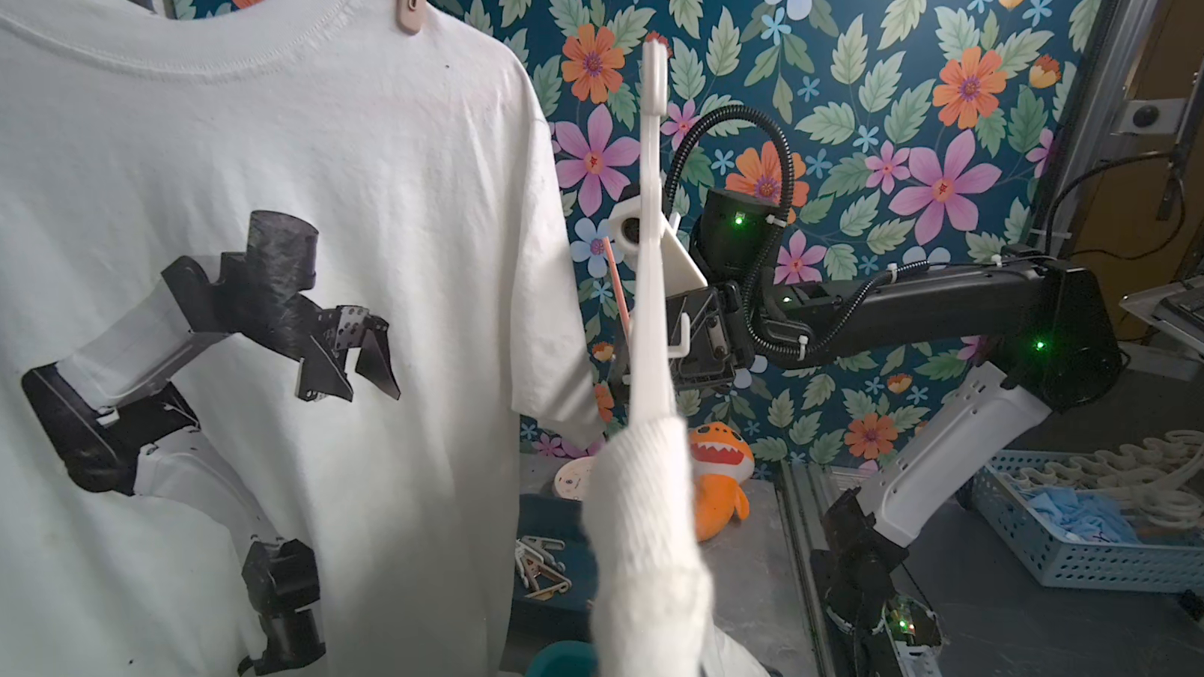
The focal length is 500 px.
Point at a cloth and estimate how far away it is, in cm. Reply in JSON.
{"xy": [1089, 517], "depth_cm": 71.1}
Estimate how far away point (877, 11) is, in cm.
66.2
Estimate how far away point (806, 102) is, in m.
0.707
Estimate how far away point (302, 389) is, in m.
0.321
